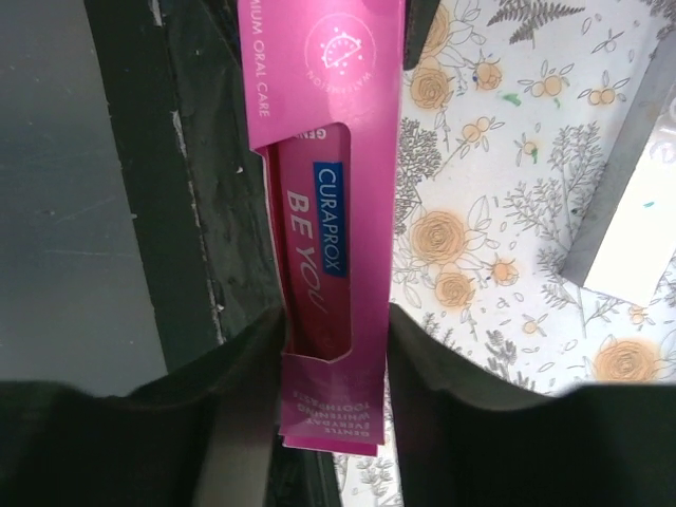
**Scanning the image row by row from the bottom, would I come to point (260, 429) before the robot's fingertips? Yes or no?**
Yes.

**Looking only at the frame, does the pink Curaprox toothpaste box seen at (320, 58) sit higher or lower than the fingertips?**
Higher.

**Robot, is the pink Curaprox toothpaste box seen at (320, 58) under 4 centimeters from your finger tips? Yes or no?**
No.

